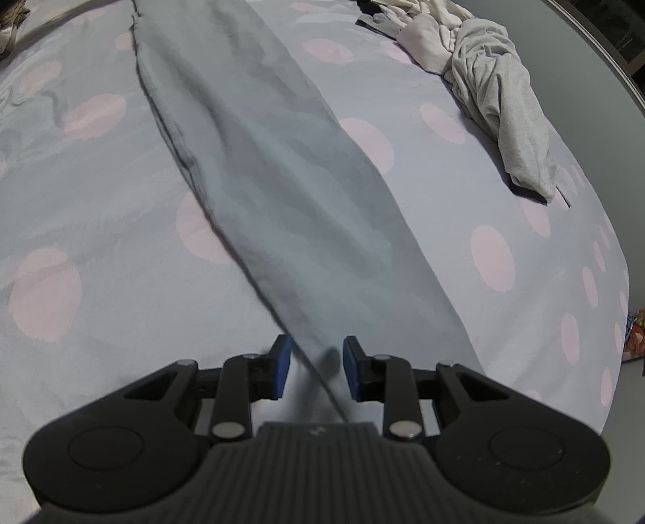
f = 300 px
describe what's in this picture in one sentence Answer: A black gripper with blue-tipped fingers is over a light grey sheet with pink dots, with a long grey garment laid across it and some crumpled clothing near the top right.
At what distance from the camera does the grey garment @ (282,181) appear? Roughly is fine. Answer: 22cm.
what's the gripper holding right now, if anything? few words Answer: Nothing, jaws are empty
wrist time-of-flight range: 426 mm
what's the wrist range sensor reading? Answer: The wrist time-of-flight sensor reads 426 mm.
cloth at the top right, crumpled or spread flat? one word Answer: Crumpled
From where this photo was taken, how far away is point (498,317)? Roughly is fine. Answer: 25cm.
